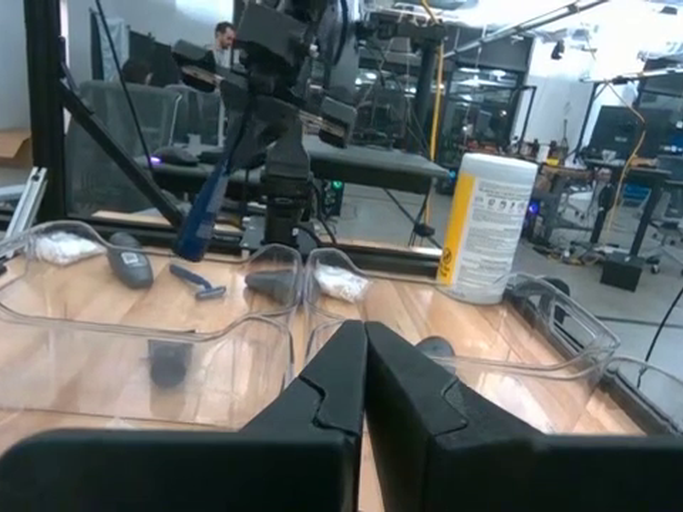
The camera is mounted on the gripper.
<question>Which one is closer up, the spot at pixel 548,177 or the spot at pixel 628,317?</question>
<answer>the spot at pixel 628,317</answer>
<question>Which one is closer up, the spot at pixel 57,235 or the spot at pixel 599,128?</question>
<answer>the spot at pixel 57,235</answer>
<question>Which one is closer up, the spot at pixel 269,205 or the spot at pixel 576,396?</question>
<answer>the spot at pixel 576,396</answer>
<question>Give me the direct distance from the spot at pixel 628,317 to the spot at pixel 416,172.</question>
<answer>321.1 cm</answer>
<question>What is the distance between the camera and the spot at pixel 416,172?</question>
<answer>114.6 cm</answer>
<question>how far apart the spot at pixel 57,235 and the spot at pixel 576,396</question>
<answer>69.0 cm</answer>
